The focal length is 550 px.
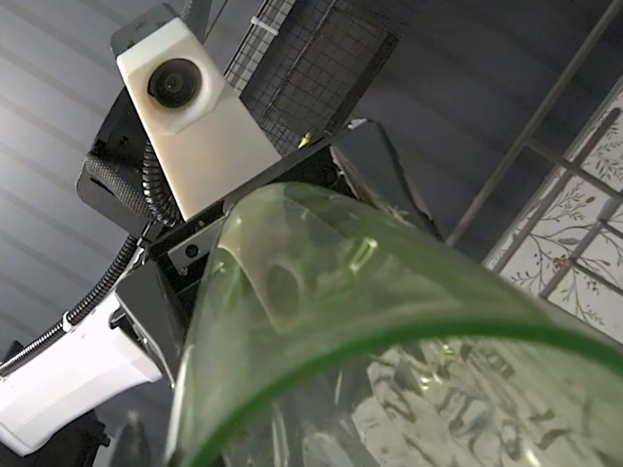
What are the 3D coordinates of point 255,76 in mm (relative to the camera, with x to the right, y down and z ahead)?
(-72, -184, 672)

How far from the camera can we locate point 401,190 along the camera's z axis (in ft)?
0.663

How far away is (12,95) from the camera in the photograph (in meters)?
0.636

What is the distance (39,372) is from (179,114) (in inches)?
11.38

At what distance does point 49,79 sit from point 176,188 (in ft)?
1.782

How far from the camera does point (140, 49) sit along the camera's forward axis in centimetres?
18.0

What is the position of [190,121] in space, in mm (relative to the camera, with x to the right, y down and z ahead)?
(-46, -40, 200)

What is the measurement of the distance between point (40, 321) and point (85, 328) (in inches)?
18.08

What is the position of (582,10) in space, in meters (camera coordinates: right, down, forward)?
(0.317, -0.258, 0.731)

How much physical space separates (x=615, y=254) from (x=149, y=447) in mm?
592

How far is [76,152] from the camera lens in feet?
2.229

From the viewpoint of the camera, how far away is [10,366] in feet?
1.345

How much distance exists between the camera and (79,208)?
0.709 m

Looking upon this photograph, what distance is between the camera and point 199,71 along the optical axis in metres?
0.192

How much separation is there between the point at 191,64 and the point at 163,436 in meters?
0.762

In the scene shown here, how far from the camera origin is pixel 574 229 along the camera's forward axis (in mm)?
657

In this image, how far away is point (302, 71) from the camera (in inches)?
24.97
